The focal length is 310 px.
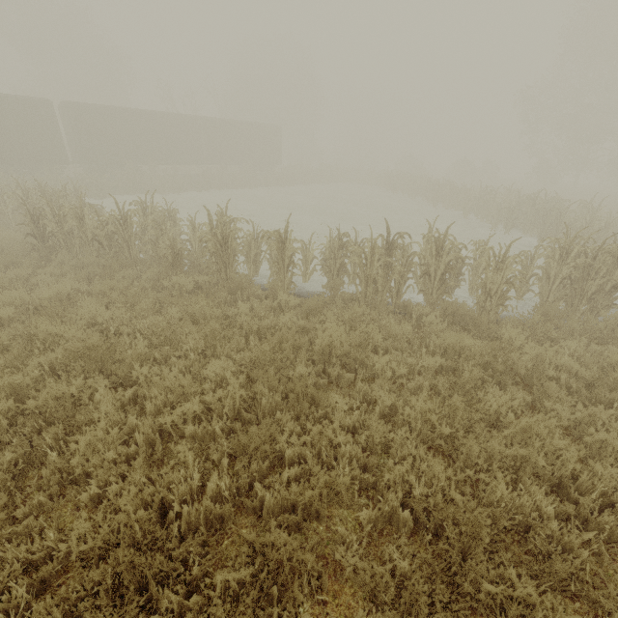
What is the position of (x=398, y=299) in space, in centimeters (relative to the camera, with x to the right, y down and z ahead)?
(210, -22, 727)

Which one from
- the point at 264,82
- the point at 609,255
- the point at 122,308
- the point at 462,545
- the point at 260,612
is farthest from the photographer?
the point at 264,82

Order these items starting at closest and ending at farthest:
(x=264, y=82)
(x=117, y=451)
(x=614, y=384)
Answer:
(x=117, y=451), (x=614, y=384), (x=264, y=82)

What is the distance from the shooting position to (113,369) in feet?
15.1

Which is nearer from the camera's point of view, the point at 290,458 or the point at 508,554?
the point at 508,554

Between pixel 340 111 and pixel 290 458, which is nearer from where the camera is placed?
pixel 290 458

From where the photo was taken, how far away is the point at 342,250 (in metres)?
7.66

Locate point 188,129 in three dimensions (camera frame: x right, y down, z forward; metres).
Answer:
(-10.09, -15.04, 25.94)

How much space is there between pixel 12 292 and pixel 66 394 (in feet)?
12.7

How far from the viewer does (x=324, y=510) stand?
110 inches

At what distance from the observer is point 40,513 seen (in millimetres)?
3037

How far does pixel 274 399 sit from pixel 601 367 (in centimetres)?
547

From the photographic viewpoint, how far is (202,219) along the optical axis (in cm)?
1797

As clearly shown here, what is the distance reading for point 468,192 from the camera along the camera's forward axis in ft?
61.7

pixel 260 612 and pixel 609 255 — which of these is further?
pixel 609 255

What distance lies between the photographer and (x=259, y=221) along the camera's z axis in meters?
18.2

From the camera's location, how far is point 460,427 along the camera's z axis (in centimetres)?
379

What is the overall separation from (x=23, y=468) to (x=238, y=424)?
2353 millimetres

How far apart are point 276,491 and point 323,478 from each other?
53 cm

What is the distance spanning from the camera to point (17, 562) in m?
2.58

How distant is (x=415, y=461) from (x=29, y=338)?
585 centimetres
